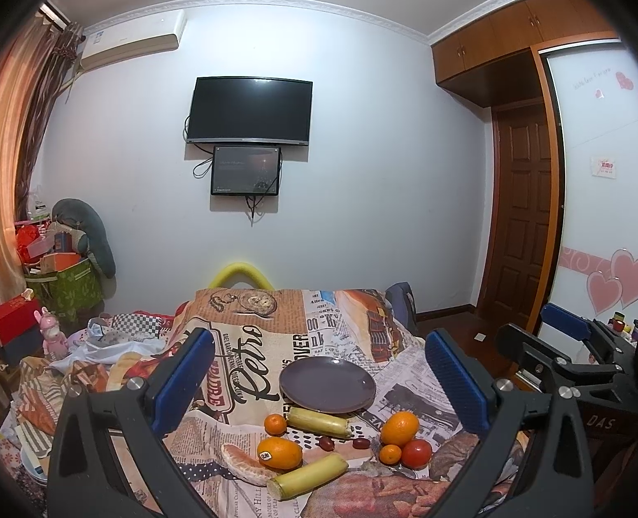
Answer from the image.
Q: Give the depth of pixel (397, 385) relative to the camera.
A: 18.7 inches
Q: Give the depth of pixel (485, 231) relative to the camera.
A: 77.4 inches
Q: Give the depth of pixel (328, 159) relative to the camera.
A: 59.2 inches
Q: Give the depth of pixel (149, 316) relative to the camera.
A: 32.4 inches
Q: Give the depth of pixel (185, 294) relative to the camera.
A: 56.7 inches
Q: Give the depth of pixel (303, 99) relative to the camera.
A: 51.4 inches
